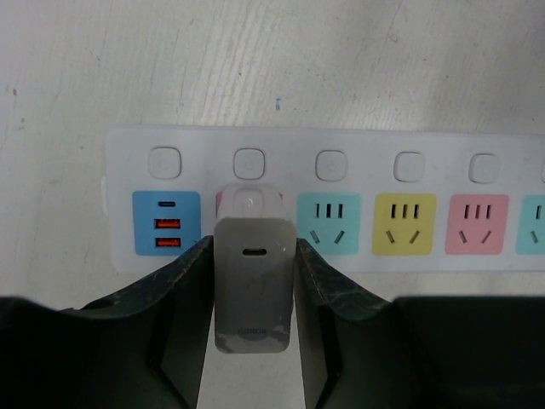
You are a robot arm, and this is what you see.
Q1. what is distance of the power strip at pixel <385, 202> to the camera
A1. 17.7 cm

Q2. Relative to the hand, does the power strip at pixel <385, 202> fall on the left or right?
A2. right

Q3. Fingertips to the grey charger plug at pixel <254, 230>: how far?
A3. 3.3 cm

